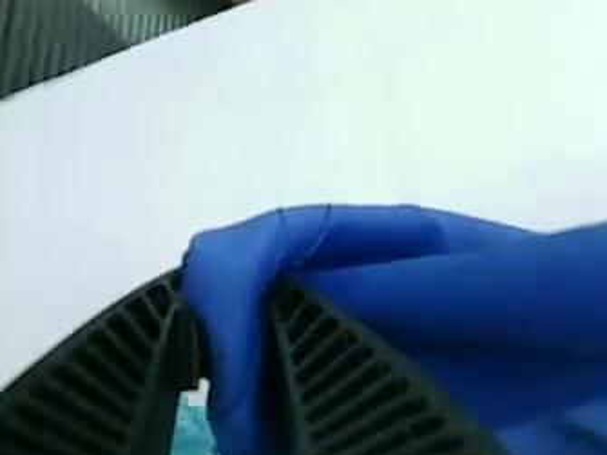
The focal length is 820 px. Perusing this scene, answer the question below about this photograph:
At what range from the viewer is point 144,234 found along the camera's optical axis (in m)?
0.466

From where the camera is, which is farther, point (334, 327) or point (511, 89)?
point (511, 89)

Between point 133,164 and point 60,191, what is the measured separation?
0.051 meters

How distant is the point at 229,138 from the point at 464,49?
140 millimetres

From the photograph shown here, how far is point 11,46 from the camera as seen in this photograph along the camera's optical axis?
75.8 centimetres

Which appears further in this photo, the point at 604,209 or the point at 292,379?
the point at 604,209

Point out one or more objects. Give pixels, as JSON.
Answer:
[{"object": "blue shirt", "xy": [457, 305]}]

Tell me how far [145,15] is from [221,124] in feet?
1.848

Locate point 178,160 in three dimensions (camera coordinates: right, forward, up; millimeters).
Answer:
(-73, 478, 39)

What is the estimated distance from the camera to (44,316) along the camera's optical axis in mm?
468

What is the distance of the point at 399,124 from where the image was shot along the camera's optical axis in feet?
1.426

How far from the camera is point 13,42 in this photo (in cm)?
76.1

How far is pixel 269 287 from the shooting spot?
0.130 m

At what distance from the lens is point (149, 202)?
474 mm

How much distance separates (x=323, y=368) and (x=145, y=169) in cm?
39.1

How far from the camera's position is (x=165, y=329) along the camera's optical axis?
11.4 centimetres

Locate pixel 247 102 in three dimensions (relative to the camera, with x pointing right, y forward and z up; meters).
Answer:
(-0.033, 0.476, 0.073)

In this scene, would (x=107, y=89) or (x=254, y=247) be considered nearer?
(x=254, y=247)
